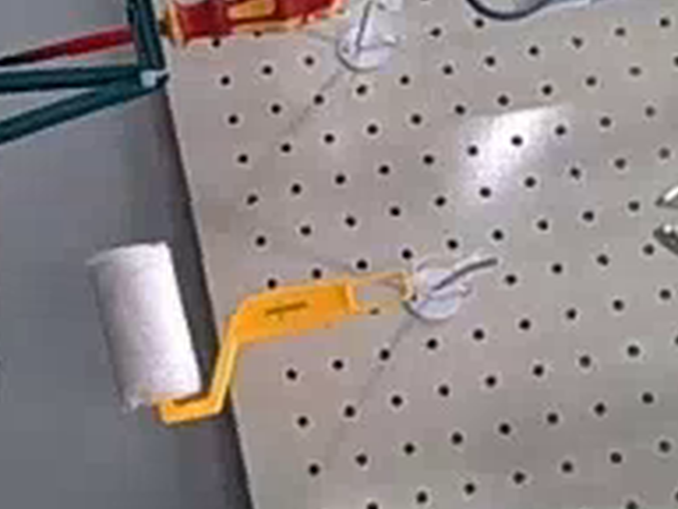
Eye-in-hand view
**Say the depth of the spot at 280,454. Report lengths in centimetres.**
Roughly 46 centimetres.

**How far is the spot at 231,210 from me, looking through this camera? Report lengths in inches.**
It's 19 inches away.

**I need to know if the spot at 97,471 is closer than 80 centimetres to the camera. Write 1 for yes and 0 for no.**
1

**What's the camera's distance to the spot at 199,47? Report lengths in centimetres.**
Its depth is about 52 centimetres.

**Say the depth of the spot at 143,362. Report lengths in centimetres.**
Close to 36 centimetres.

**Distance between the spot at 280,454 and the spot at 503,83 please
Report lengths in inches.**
About 11 inches.

